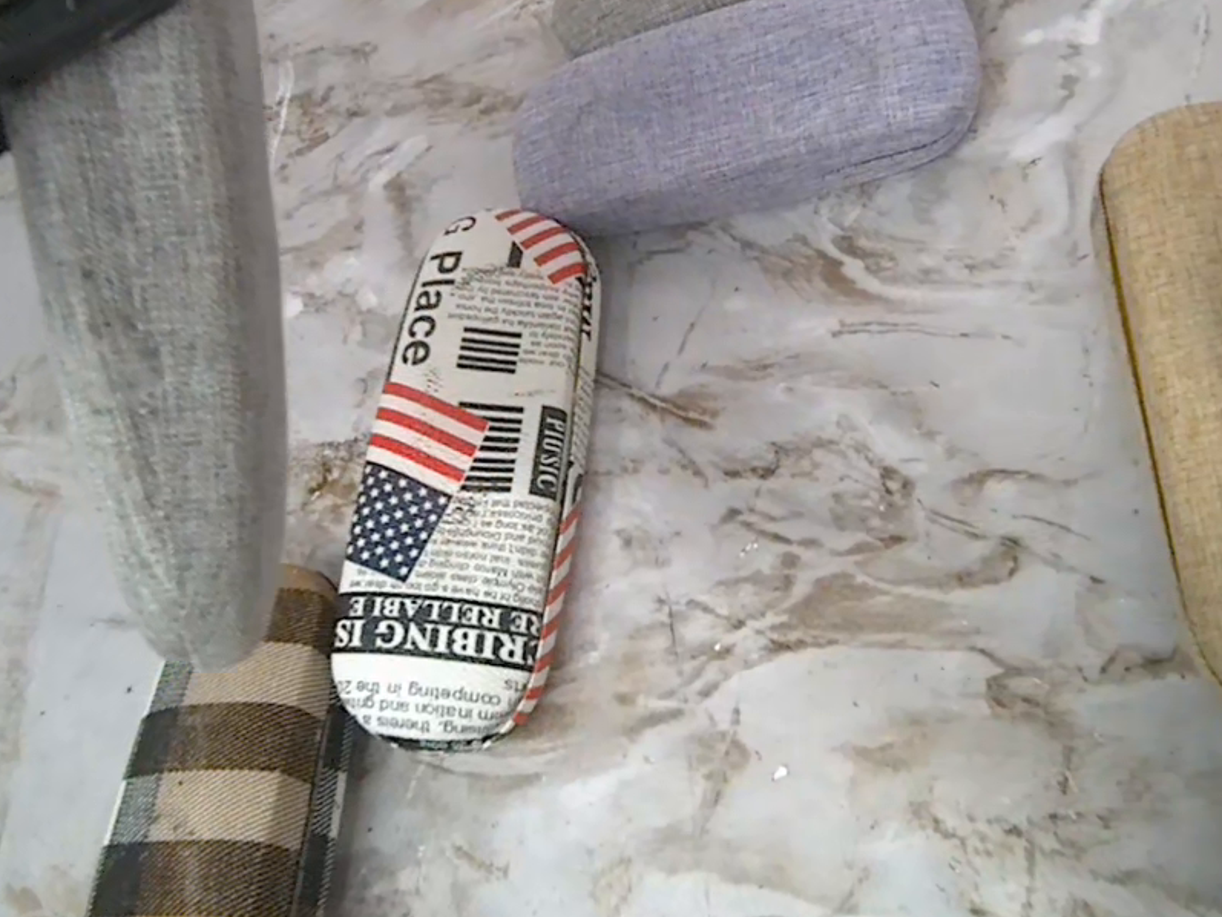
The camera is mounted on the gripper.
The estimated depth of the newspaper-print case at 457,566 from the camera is 0.287 metres.
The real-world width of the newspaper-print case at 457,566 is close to 0.065 metres.
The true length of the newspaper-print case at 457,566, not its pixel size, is 0.156 metres.
